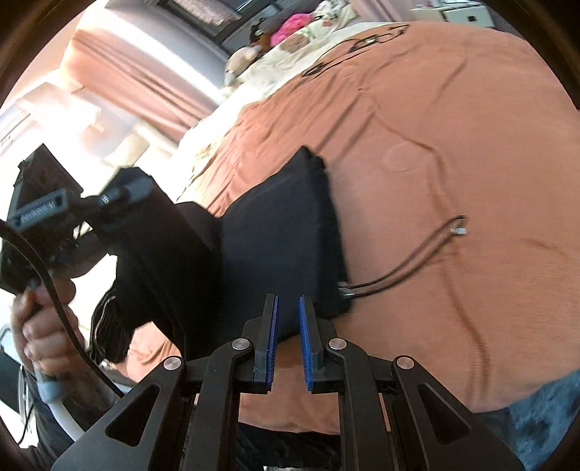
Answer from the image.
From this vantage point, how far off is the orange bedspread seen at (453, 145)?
17.1 cm.
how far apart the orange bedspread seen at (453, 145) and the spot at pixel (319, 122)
24.2 cm.
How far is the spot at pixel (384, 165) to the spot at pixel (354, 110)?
14.7 cm.
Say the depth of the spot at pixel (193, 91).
123.0 cm.
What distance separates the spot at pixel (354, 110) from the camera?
30.4 cm.
